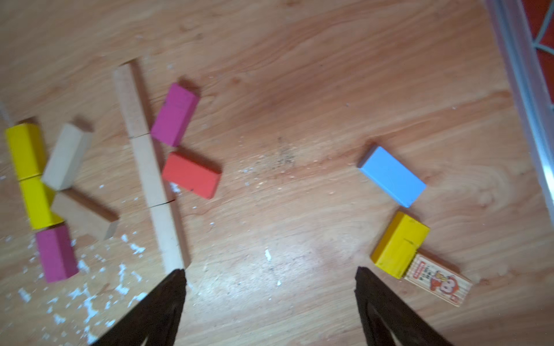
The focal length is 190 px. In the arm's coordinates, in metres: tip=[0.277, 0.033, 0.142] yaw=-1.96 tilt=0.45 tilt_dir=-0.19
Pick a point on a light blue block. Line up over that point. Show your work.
Light blue block: pixel (379, 166)
Going straight down, the gripper lands at: (283, 213)
Offset right in the image ≈ 0.100 m
Offset up in the image ≈ 0.052 m
Image right, in the arm's axes = (cos(yaw), sin(yaw)) = (cos(-1.96), sin(-1.96)) = (-0.379, -0.925)
Image up, in the arm's axes = (-sin(yaw), cos(yaw)) = (0.925, -0.379)
Move = offset right × image right + offset up × image up = 0.100 × (-0.379, -0.925) + 0.052 × (0.925, -0.379) = (0.010, -0.112) m
New position = tip + move = (0.277, 0.033) + (0.010, -0.112) = (0.287, -0.079) m
Length of the move = √(0.010² + (-0.112)²) = 0.112 m
Already lined up (within 0.02 m)? 0.112 ≥ 0.02, so no
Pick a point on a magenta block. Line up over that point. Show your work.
Magenta block: pixel (172, 121)
Going straight down, the gripper lands at: (283, 213)
Offset right in the image ≈ -0.123 m
Offset up in the image ≈ 0.095 m
Image right, in the arm's axes = (cos(yaw), sin(yaw)) = (cos(-1.96), sin(-1.96)) = (-0.379, -0.925)
Image up, in the arm's axes = (-sin(yaw), cos(yaw)) = (0.925, -0.379)
Move = offset right × image right + offset up × image up = -0.123 × (-0.379, -0.925) + 0.095 × (0.925, -0.379) = (0.134, 0.078) m
New position = tip + move = (0.277, 0.033) + (0.134, 0.078) = (0.411, 0.111) m
Length of the move = √(0.134² + 0.078²) = 0.155 m
Already lined up (within 0.02 m)? 0.155 ≥ 0.02, so no
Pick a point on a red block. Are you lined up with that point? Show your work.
Red block: pixel (193, 177)
Going straight down, the gripper lands at: (283, 213)
Offset right in the image ≈ -0.100 m
Offset up in the image ≈ 0.038 m
Image right, in the arm's axes = (cos(yaw), sin(yaw)) = (cos(-1.96), sin(-1.96)) = (-0.379, -0.925)
Image up, in the arm's axes = (-sin(yaw), cos(yaw)) = (0.925, -0.379)
Move = offset right × image right + offset up × image up = -0.100 × (-0.379, -0.925) + 0.038 × (0.925, -0.379) = (0.073, 0.078) m
New position = tip + move = (0.277, 0.033) + (0.073, 0.078) = (0.350, 0.111) m
Length of the move = √(0.073² + 0.078²) = 0.107 m
Lined up (within 0.02 m)? 0.107 ≥ 0.02, so no
